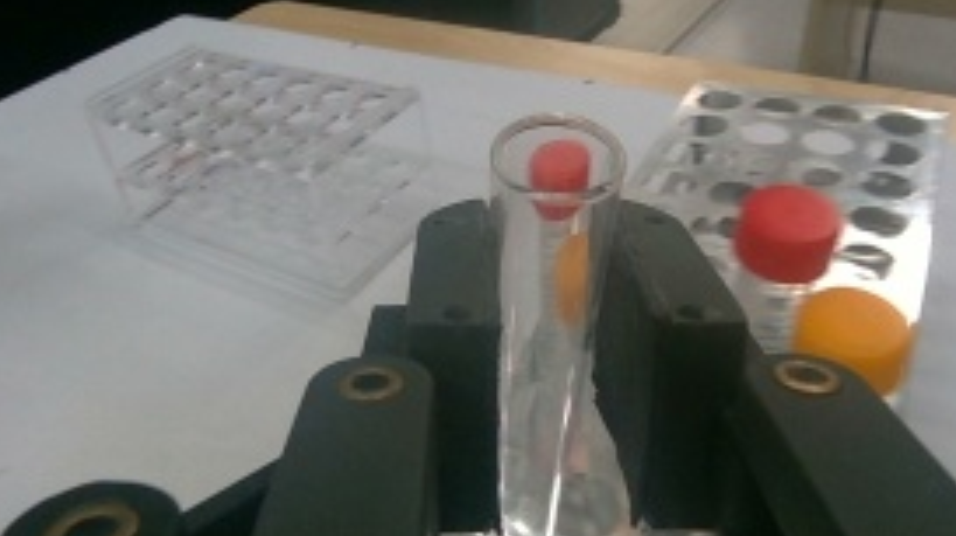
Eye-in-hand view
Which side of the orange cap at (852, 331) would you tap to send it toward the middle of the picture, left or right?
right
Scanning the photo from top to bottom, do you reach the red cap at (786, 232) after the orange cap at (852, 331)?
no
